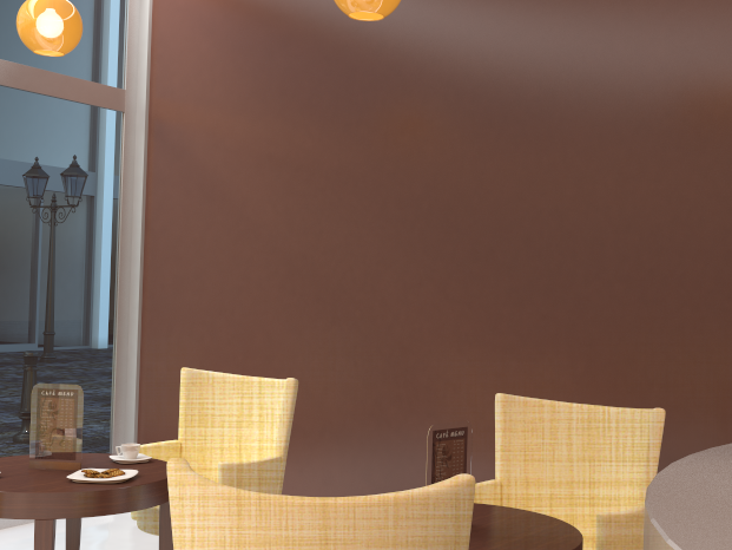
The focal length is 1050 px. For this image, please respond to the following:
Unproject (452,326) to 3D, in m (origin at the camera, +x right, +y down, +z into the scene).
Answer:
(0.46, 0.27, 5.55)

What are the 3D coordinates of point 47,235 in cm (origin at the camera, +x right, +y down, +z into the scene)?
(-187, -23, 633)

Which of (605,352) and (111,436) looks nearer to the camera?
(605,352)

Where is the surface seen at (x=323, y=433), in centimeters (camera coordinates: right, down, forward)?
(-24, 91, 604)

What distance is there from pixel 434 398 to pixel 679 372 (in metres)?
1.43

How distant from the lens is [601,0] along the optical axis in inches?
198

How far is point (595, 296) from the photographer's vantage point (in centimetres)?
501

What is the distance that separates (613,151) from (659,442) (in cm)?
169

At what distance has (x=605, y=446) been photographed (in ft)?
13.4

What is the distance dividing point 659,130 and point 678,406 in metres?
1.28

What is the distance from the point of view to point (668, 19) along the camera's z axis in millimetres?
4774

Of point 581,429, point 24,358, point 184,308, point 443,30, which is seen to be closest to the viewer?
point 581,429

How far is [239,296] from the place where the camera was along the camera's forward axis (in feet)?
21.1

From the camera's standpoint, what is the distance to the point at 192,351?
6612 mm

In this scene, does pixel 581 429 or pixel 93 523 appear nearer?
pixel 581 429

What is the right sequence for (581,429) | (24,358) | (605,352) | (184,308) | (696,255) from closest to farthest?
1. (581,429)
2. (696,255)
3. (605,352)
4. (24,358)
5. (184,308)

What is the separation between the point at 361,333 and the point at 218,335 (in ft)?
3.46

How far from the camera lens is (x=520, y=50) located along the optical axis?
5.34m

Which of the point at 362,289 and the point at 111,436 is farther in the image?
the point at 111,436

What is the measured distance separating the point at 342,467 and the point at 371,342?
29.1 inches

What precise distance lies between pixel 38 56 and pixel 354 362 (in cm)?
257

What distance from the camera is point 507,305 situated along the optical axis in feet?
17.5

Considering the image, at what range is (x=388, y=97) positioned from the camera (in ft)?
19.2
